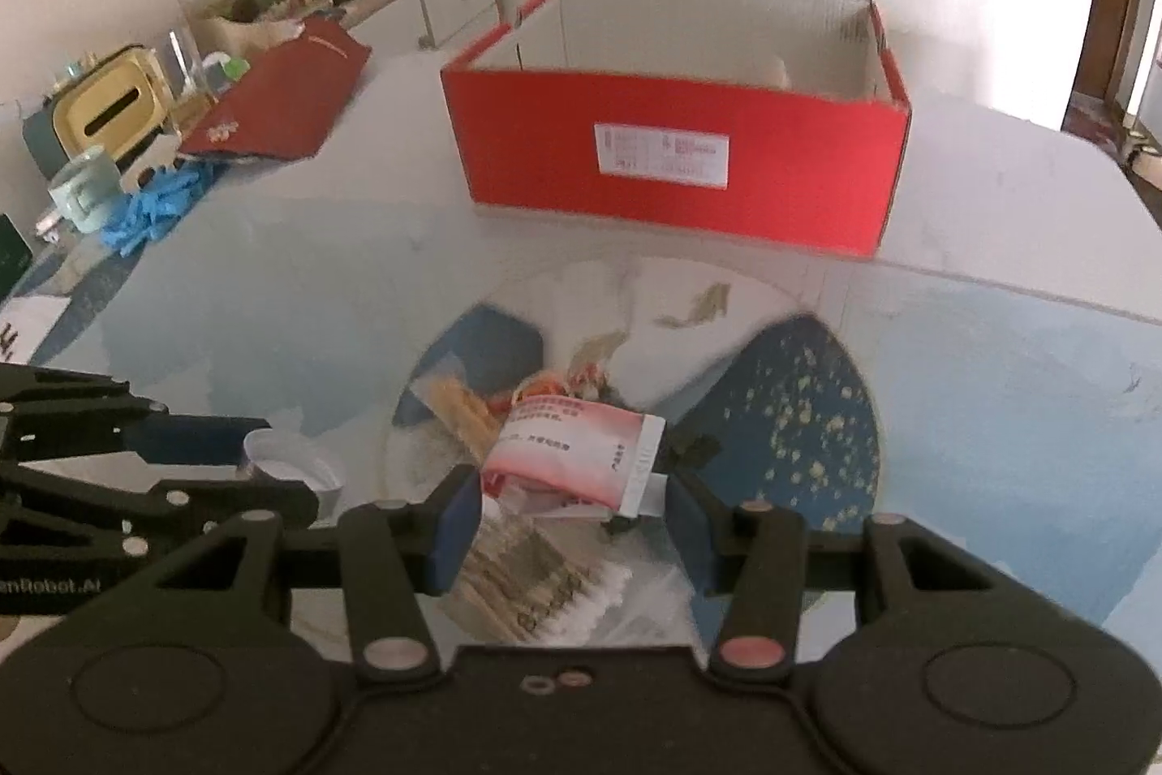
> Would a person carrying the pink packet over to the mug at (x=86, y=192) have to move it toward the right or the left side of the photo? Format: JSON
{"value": "left"}
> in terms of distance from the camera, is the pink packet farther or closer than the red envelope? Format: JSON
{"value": "closer"}
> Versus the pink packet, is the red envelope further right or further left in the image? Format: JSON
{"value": "left"}
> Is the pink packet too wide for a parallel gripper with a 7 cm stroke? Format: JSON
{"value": false}
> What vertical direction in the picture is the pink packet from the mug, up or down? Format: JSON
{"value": "down"}
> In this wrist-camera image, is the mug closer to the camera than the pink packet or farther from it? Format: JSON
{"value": "farther"}
